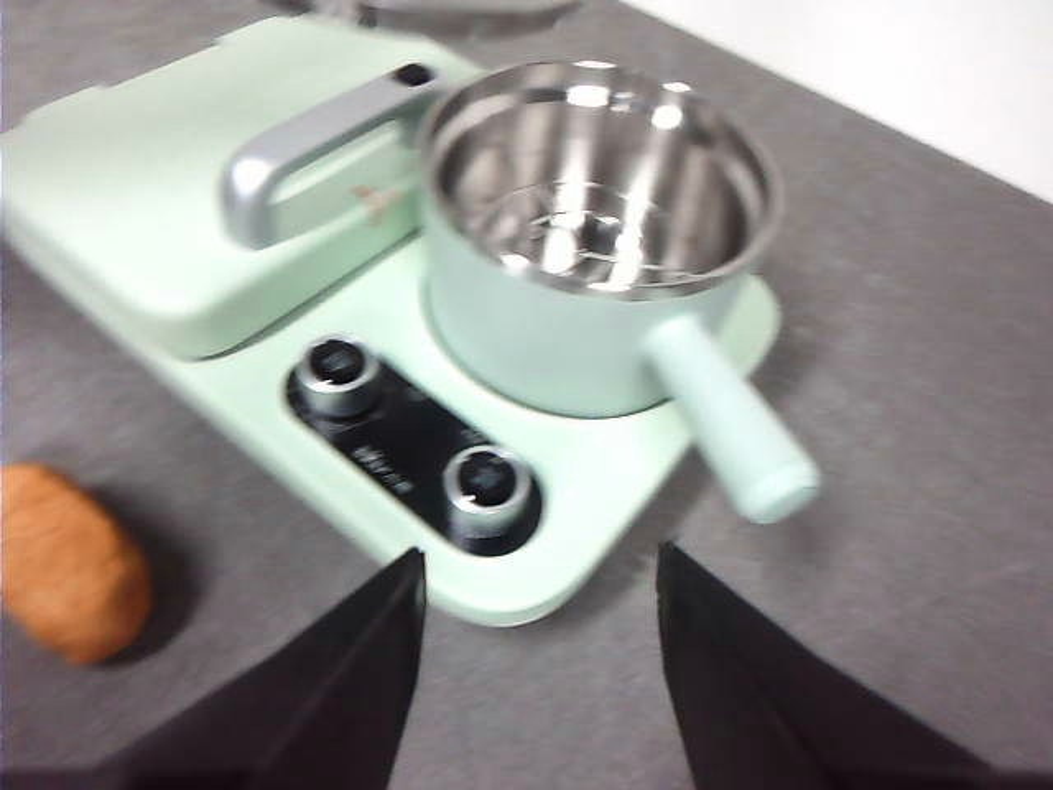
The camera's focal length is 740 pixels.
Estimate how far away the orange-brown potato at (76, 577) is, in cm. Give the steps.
Actual size ≈ 6.9 cm
Endpoints: (76, 487), (76, 662)
Size in the image = 662 - 487 = 175 px
Distance = focal length · actual size / size in the image = 740 · 6.9 / 175 = 29.2 cm
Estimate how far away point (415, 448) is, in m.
0.323
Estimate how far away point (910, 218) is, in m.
0.567
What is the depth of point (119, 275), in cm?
32.3
